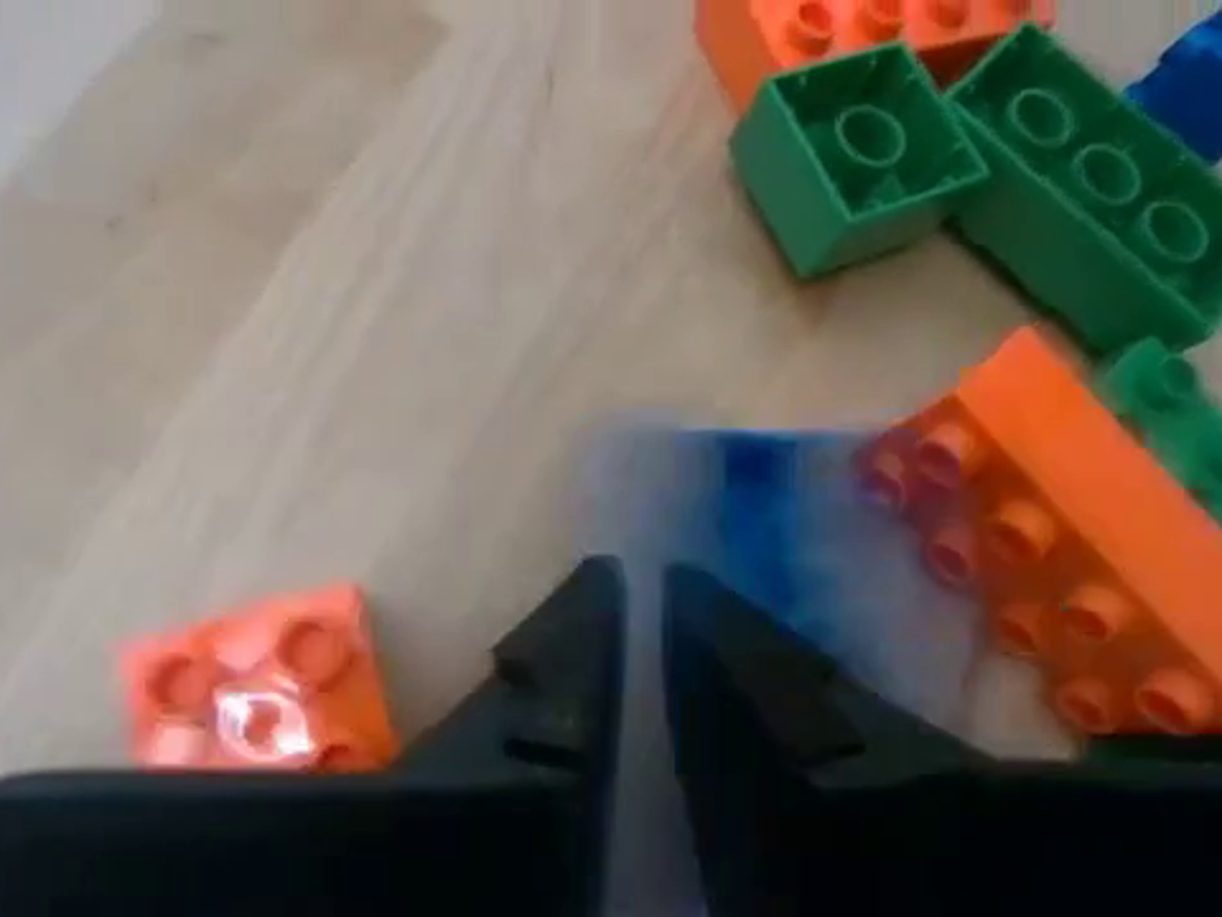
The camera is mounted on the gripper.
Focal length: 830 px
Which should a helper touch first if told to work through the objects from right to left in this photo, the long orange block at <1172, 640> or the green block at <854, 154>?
The long orange block.
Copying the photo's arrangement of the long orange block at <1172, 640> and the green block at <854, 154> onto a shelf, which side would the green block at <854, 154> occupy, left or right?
Left.
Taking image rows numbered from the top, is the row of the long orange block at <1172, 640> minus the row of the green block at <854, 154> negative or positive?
Positive.
